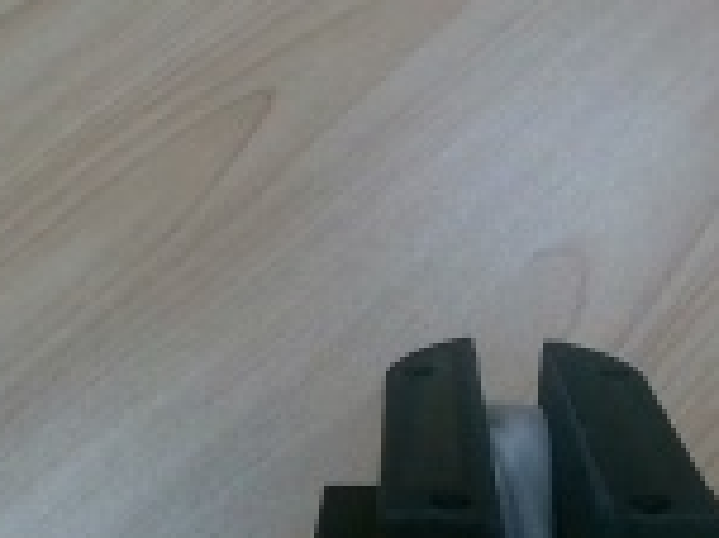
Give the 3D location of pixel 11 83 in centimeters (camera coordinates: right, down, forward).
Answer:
(-6.7, -3.6, 20.7)

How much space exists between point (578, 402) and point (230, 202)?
0.359 feet

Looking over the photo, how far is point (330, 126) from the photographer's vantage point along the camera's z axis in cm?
19.6

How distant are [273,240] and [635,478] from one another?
0.377 feet

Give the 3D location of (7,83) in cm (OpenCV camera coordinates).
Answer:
(-6.8, -3.6, 20.7)

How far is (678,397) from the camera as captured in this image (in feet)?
0.55

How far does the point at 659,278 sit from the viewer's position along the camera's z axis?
177mm

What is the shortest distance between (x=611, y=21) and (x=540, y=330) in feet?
0.22

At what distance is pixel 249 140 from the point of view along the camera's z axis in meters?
0.20

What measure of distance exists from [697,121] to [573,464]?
121 millimetres

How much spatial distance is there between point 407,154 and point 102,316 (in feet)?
0.20

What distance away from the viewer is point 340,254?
0.18 meters

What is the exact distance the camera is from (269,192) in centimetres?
19.1

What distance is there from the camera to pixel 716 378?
16.8 centimetres

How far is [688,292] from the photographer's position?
0.576 feet

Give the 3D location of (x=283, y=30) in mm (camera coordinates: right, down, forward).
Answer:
(-15, -46, 207)

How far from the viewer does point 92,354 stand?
0.18 m
